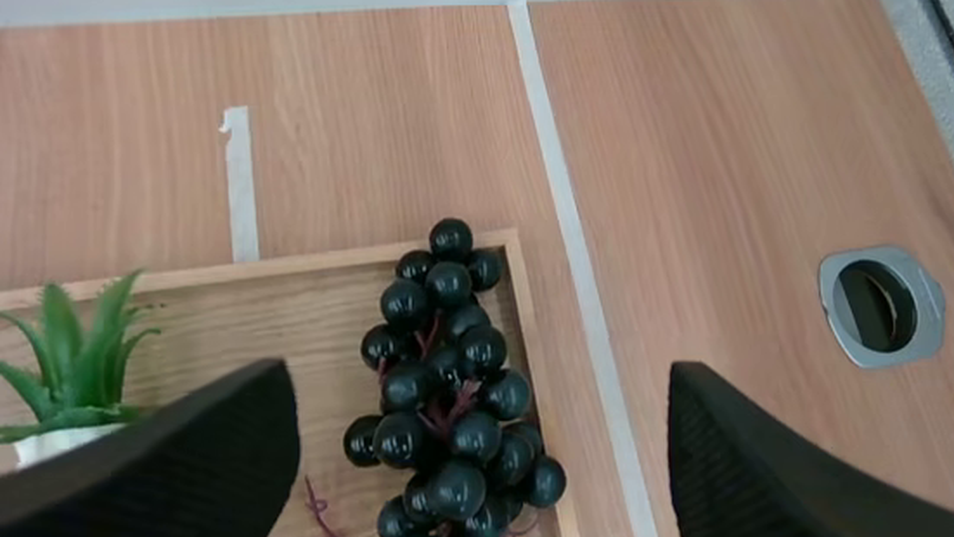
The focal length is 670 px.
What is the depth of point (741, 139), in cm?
41.1
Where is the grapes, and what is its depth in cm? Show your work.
Location: (447, 409)
Opposite edges: (344, 434), (527, 380)
Size in pixels = √((527 − 344)² + (434 − 380)²) = 191 px
Actual size ≈ 7.6 cm
Depth = focal length × actual size ÷ size in pixels = 670 × 7.6 ÷ 191 = 26.7 cm
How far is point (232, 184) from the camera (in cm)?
33.6
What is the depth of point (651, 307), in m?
0.360
